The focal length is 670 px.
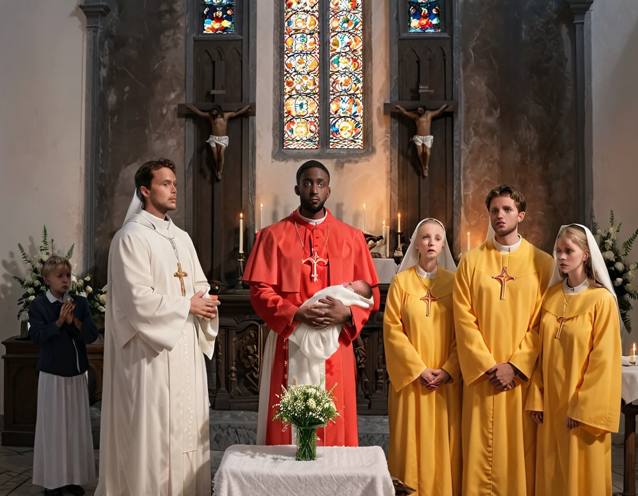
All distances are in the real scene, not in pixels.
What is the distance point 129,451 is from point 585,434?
2671 millimetres

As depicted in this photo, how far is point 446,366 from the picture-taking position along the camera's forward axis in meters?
4.16

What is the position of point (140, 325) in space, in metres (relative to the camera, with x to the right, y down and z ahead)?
(-1.04, 0.45, 3.89)

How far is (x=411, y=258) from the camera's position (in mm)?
4409

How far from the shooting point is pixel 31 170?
782 cm

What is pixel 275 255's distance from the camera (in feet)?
13.9

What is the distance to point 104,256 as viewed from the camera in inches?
313

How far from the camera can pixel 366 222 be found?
26.0 ft

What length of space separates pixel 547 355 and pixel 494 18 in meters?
5.10

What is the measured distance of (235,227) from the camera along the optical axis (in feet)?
26.1

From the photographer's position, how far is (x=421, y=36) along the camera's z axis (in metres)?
7.88

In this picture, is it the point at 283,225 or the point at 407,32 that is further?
the point at 407,32

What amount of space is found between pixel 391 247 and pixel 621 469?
10.9ft

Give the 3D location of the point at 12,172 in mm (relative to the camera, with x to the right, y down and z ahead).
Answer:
(-3574, -881, 7813)

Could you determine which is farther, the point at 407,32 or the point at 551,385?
the point at 407,32

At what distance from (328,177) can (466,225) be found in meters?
4.05

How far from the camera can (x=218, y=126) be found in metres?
7.77

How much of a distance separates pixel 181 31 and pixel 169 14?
25 centimetres

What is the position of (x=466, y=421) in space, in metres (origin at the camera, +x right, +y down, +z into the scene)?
(0.91, 1.07, 4.11)

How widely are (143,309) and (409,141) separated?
4.74 metres

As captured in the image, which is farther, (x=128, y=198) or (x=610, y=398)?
(x=128, y=198)
